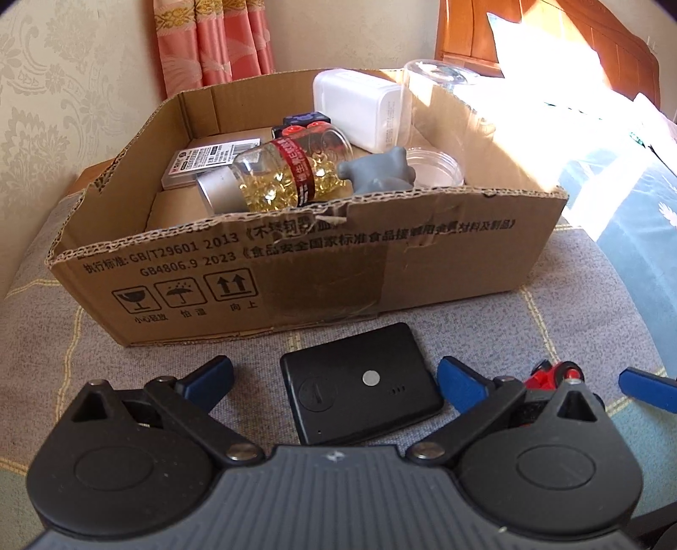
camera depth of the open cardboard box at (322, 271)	131 mm
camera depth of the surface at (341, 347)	151 mm
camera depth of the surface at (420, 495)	46 mm
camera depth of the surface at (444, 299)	167 mm
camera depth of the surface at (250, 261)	120 mm
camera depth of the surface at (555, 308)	171 mm
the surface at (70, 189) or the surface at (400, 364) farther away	the surface at (70, 189)
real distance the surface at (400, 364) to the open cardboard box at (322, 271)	58 mm
